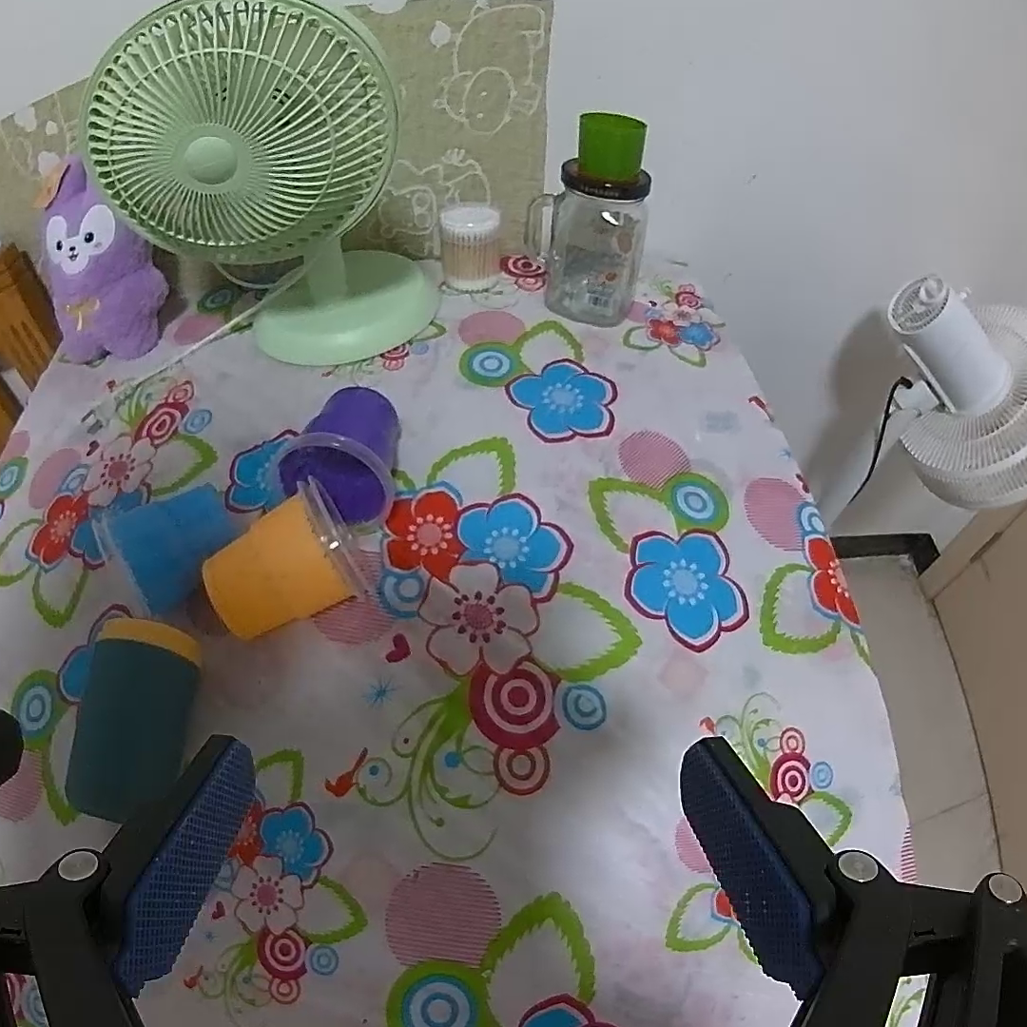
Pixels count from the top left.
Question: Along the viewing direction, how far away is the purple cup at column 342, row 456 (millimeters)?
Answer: Close to 340 millimeters.

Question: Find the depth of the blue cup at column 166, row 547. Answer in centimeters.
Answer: I'd estimate 31.7 centimeters.

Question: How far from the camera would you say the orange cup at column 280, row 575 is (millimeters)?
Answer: Somewhere near 301 millimeters.

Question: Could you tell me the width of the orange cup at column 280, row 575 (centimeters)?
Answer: Looks like 6.1 centimeters.

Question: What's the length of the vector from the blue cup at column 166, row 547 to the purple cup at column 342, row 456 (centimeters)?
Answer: About 12.0 centimeters.

